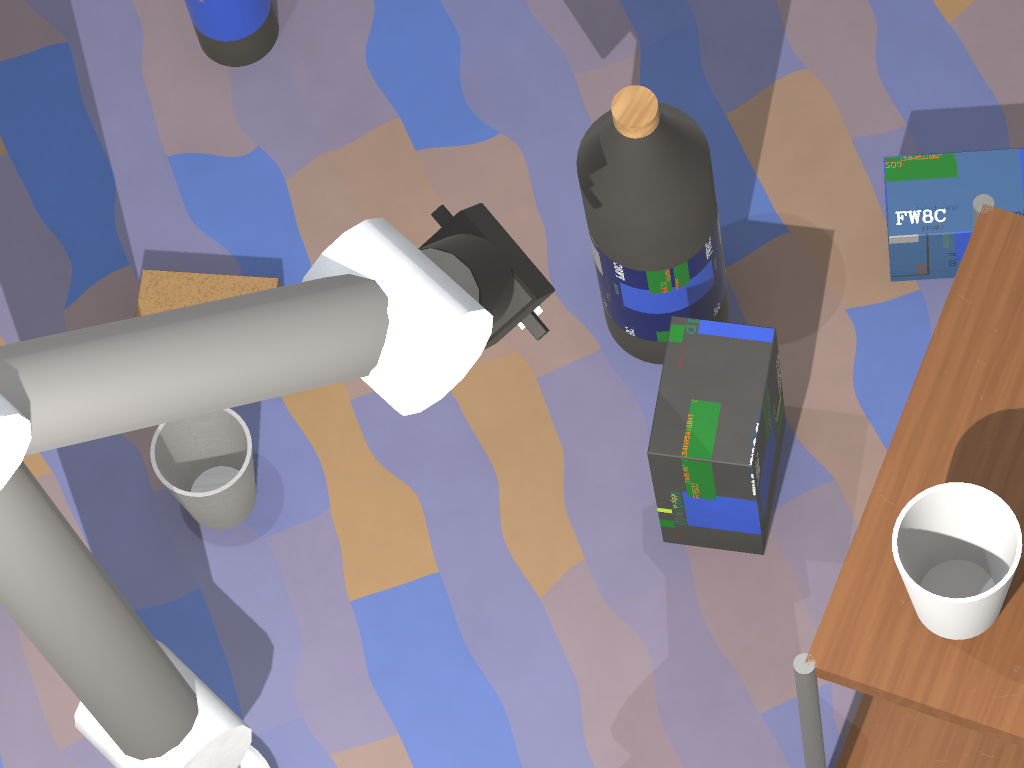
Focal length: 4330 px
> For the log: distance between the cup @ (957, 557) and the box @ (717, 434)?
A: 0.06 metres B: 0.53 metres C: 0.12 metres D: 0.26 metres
D
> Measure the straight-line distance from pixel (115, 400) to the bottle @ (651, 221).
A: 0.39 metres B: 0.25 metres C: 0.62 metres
C
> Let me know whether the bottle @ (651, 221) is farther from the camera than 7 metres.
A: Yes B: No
B
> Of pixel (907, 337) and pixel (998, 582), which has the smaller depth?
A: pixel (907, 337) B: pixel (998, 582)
B
